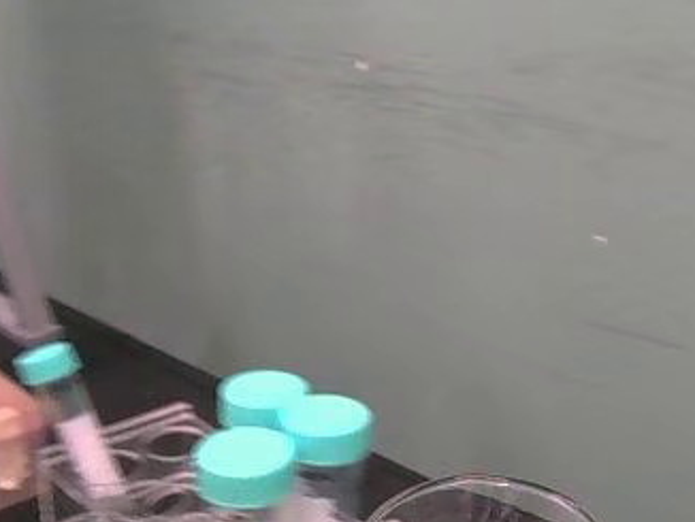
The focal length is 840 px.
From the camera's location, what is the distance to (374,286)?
101.4 cm

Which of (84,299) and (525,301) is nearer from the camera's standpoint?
(525,301)

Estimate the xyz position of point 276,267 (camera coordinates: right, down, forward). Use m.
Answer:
(-0.093, 0.009, 1.138)

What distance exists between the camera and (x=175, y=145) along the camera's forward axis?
1.233m

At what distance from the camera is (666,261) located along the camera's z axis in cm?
74.2

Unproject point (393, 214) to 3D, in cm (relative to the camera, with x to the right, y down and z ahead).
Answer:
(5.4, -5.3, 96.7)

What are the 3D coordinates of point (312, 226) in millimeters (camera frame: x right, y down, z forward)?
(-42, -42, 1067)

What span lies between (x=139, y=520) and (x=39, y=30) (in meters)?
1.206

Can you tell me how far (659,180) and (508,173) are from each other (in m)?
0.163

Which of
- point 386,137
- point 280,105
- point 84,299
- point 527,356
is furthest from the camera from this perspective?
point 84,299

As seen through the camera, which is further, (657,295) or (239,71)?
(239,71)

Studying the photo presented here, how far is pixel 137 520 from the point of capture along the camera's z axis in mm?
392

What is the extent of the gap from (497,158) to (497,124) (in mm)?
34

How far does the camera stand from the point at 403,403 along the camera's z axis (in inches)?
40.46

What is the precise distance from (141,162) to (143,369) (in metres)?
0.714

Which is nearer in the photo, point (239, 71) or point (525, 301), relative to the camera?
point (525, 301)

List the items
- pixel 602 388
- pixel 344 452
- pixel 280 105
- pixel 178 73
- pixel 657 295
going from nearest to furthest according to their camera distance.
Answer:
pixel 344 452 < pixel 657 295 < pixel 602 388 < pixel 280 105 < pixel 178 73

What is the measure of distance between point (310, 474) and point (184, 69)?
3.124ft

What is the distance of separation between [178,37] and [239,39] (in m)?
0.129

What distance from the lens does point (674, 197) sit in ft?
2.373

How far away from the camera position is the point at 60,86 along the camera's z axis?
1418 mm

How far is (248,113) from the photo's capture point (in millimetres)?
1102

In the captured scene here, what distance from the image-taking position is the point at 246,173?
1.134 metres
